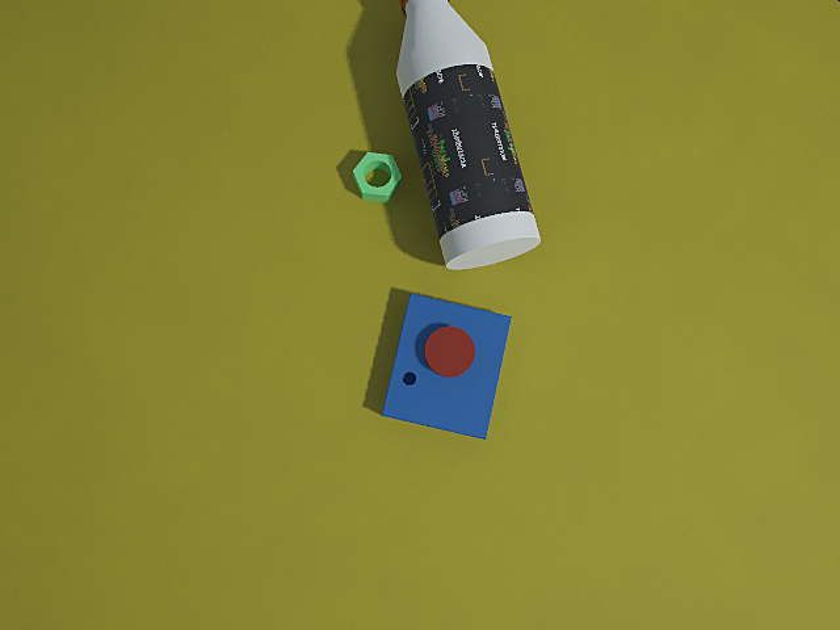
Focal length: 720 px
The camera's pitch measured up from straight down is 9 deg.
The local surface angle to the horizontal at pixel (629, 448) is 0 deg.
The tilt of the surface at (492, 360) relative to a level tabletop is 0 deg.
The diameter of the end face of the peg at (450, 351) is 29 mm.
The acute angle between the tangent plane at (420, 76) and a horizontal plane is 41 deg.
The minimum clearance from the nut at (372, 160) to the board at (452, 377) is 61 mm.
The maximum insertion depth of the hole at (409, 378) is 8 mm.
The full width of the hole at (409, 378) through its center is 8 mm.
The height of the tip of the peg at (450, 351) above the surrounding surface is 7 mm.
